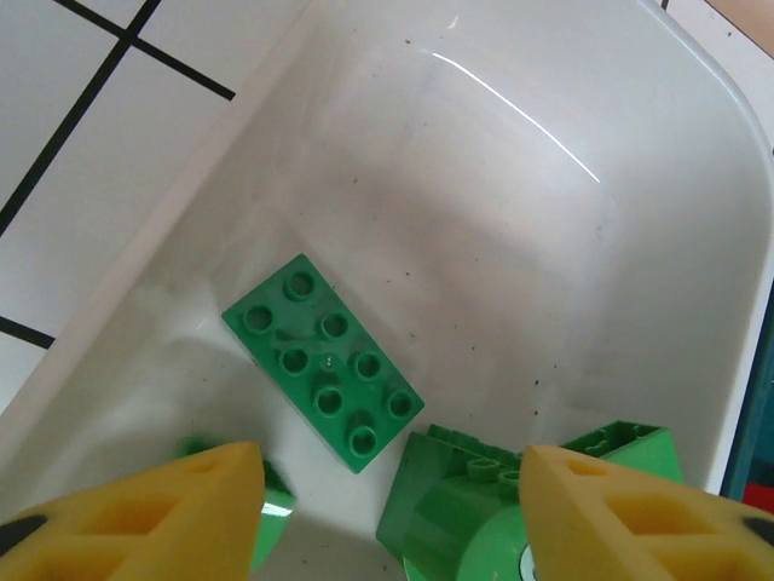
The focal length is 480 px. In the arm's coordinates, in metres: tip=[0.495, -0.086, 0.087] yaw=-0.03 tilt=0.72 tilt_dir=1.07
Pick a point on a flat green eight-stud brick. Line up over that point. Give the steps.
Flat green eight-stud brick: at (323, 364)
Spot straight below the gripper: (323, 435)
Offset right in the image ~ -0.001 m
Offset up in the image ~ 0.021 m
Image right, in the arm's axes = (cos(yaw), sin(yaw)) = (cos(-0.03), sin(-0.03)) = (1.000, -0.030)
Image up, in the arm's axes = (-sin(yaw), cos(yaw)) = (0.030, 1.000)
Move = offset right * image right + offset up * image up = -0.001 * (1.000, -0.030) + 0.021 * (0.030, 1.000) = (0.000, 0.021) m
Goal = tip + move = (0.495, -0.086) + (0.000, 0.021) = (0.495, -0.065) m
Distance to move = sqrt(0.000**2 + 0.021**2) = 0.021 m
Already lined up (within 0.02 m)? 0.021 >= 0.02, so no
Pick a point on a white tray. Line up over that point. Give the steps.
White tray: at (509, 182)
Spot straight below the gripper: (323, 435)
Offset right in the image ~ 0.081 m
Offset up in the image ~ 0.097 m
Image right, in the arm's axes = (cos(yaw), sin(yaw)) = (cos(-0.03), sin(-0.03)) = (1.000, -0.030)
Image up, in the arm's axes = (-sin(yaw), cos(yaw)) = (0.030, 1.000)
Move = offset right * image right + offset up * image up = 0.081 * (1.000, -0.030) + 0.097 * (0.030, 1.000) = (0.084, 0.095) m
Goal = tip + move = (0.495, -0.086) + (0.084, 0.095) = (0.579, 0.009) m
Distance to move = sqrt(0.084**2 + 0.095**2) = 0.127 m
Already lined up (within 0.02 m)? 0.127 >= 0.02, so no
